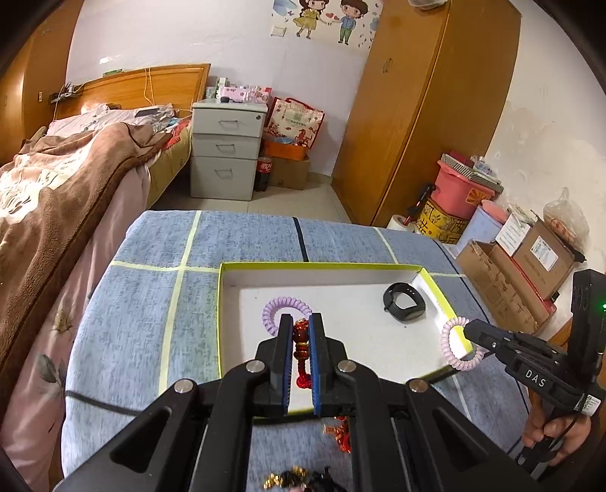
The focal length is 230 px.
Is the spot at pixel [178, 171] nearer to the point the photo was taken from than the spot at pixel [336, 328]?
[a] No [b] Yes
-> [a]
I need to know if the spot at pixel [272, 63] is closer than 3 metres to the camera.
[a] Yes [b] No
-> [a]
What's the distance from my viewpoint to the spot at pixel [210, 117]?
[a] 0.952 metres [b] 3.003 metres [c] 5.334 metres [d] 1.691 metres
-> [a]
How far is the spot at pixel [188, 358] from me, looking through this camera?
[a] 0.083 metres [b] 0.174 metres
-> [b]
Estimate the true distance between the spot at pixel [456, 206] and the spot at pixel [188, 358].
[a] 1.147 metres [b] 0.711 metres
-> [a]
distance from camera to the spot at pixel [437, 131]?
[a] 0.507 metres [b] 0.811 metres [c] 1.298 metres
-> [b]
